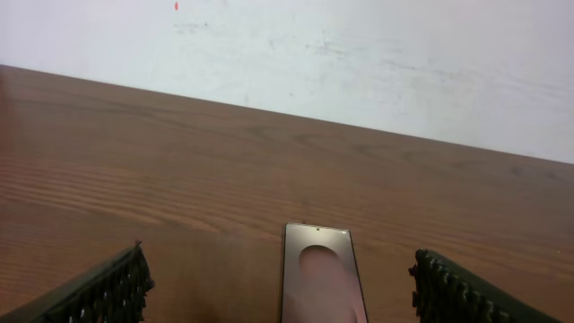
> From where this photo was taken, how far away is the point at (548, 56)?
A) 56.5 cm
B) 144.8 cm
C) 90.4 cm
A) 56.5 cm
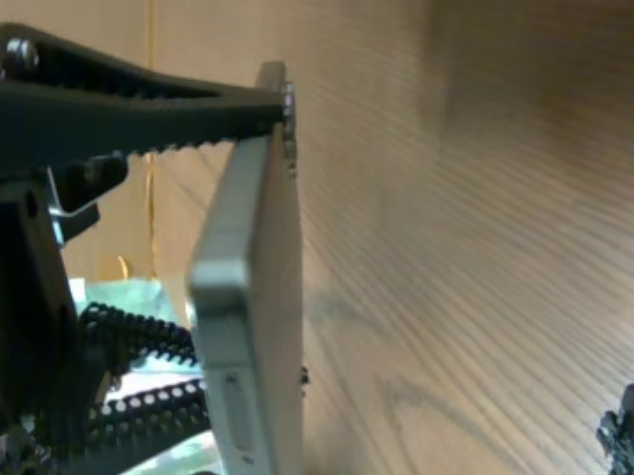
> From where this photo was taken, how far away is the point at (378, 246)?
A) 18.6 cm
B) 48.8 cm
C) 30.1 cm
C) 30.1 cm
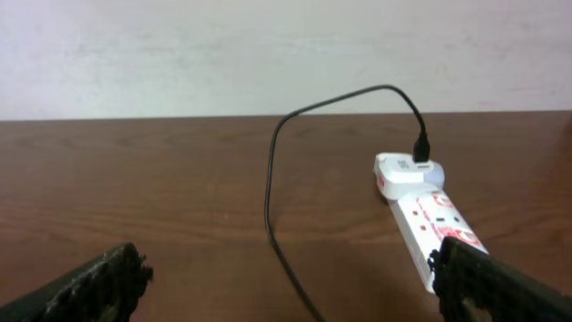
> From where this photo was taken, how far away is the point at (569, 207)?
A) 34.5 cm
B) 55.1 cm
A) 34.5 cm
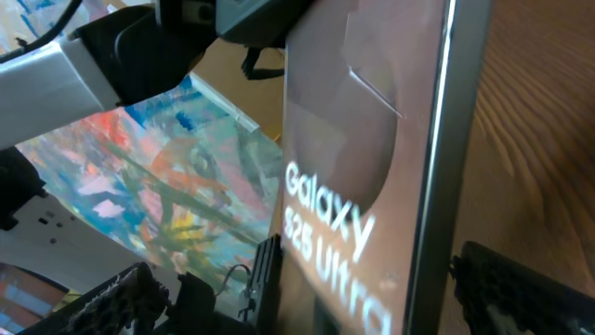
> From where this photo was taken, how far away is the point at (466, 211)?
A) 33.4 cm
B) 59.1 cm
A) 33.4 cm
